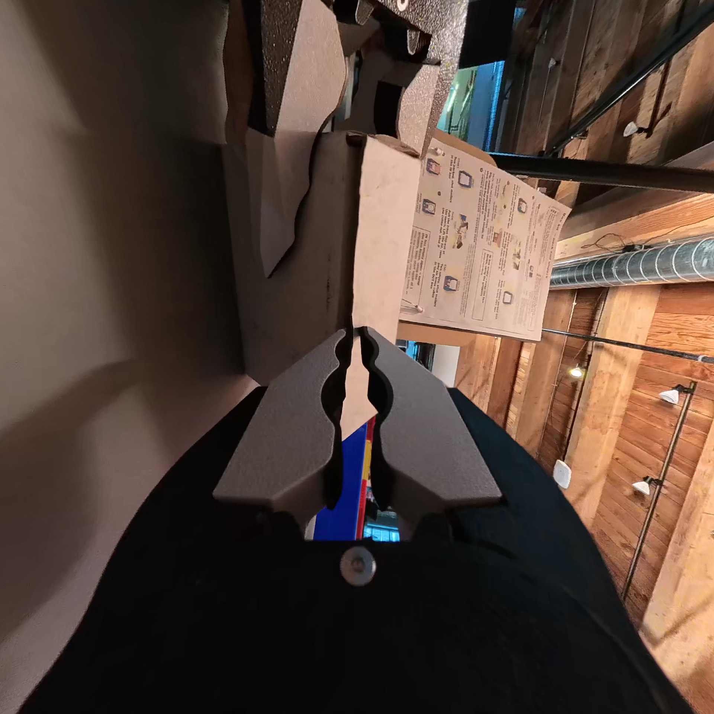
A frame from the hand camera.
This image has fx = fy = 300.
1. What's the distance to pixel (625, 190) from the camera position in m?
2.64 m.
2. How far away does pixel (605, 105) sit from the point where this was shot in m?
3.26 m.
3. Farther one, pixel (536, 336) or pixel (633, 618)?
Pixel (633, 618).
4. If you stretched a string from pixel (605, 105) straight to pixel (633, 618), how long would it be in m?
5.12 m.
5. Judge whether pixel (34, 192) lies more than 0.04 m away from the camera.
Yes.
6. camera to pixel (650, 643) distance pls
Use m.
2.26 m.
